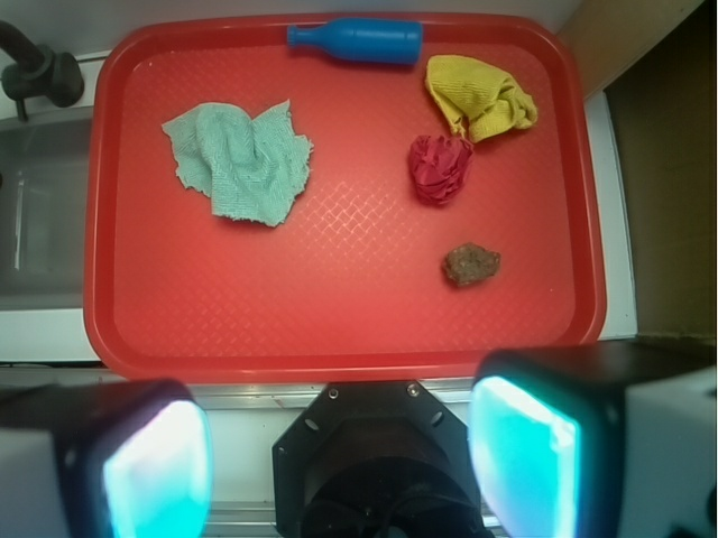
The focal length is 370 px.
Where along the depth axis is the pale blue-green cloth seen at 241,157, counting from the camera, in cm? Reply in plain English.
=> The camera is separated from the pale blue-green cloth seen at 241,157 by 30 cm.
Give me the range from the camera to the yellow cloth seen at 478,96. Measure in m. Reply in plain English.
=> The yellow cloth seen at 478,96 has a depth from the camera of 0.28 m.
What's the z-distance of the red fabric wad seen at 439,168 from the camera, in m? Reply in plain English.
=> The range from the camera to the red fabric wad seen at 439,168 is 0.28 m.
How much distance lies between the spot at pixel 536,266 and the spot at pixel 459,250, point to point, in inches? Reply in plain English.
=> The distance of the spot at pixel 536,266 from the spot at pixel 459,250 is about 3 in.
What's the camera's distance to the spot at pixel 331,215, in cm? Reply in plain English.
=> Relative to the camera, the spot at pixel 331,215 sits at a depth of 31 cm.
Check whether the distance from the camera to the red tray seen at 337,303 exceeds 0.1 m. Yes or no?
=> Yes
